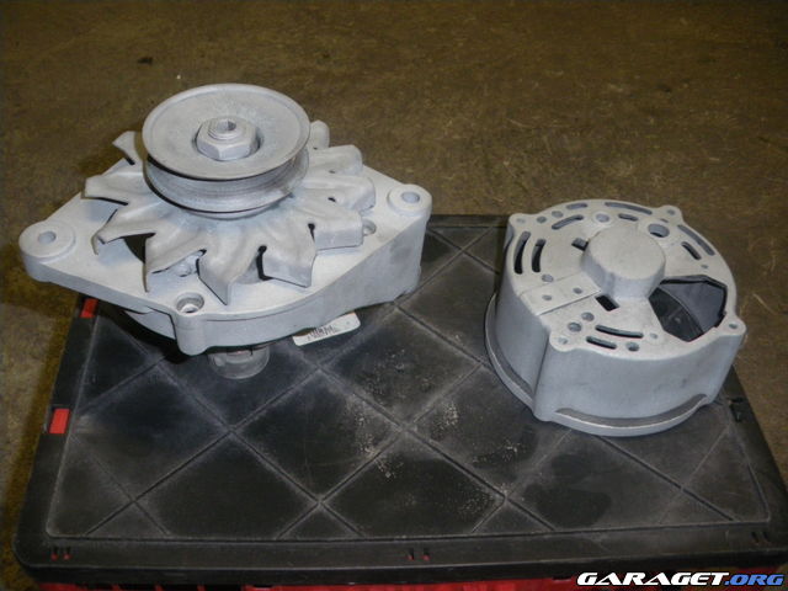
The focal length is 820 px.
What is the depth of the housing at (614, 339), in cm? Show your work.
Edge pixels: (485, 326), (746, 328)
Physical size ≈ 14.7 cm
Size in the image = √((746 - 485)² + (328 - 326)²) = 261 px
Distance from the camera = focal length · physical size / size in the image = 820 · 14.7 / 261 = 46.2 cm
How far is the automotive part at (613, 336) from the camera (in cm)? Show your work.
Edge pixels: (484, 323), (745, 325)
Physical size ≈ 14.7 cm
Size in the image = √((745 - 484)² + (325 - 323)²) = 261 px
Distance from the camera = focal length · physical size / size in the image = 820 · 14.7 / 261 = 46.2 cm
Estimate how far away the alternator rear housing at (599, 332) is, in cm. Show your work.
Edge pixels: (484, 326), (746, 326)
Physical size ≈ 14.7 cm
Size in the image = 746 - 484 = 262 px
Distance from the camera = focal length · physical size / size in the image = 820 · 14.7 / 262 = 46.0 cm
